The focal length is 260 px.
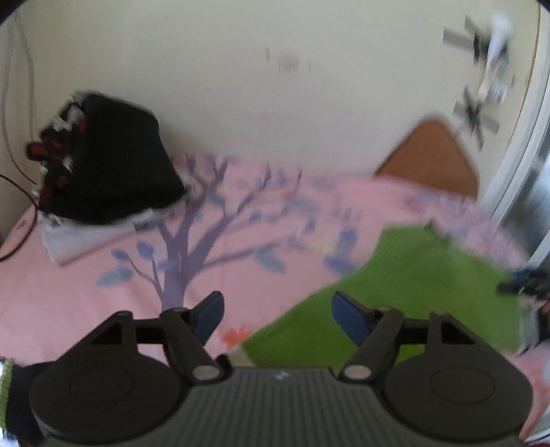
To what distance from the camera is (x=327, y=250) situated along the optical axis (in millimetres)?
318

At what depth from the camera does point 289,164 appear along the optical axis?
0.444m

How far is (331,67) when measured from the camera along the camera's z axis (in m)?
0.339

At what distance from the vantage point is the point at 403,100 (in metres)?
0.388

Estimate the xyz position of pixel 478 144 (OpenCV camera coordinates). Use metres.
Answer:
(0.489, -0.230, 0.469)

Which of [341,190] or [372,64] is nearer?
[372,64]

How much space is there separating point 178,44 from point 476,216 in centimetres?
76.4

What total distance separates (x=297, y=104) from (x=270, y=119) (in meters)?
0.050

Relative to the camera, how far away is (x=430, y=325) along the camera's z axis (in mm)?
80

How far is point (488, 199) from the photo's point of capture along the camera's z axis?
0.596 m

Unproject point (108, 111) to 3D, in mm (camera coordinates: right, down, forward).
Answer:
(-208, -152, 230)

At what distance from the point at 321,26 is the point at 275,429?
0.443 m

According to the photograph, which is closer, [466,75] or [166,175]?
[166,175]

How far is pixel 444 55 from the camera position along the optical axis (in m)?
0.326

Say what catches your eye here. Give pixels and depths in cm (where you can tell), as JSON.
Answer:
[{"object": "small green knit garment", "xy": [423, 289]}, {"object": "pink bed sheet", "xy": [86, 296], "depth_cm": 18.2}]

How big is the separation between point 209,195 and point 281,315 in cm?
21.4

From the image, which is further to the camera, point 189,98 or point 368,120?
point 368,120

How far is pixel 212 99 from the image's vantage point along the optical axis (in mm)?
347
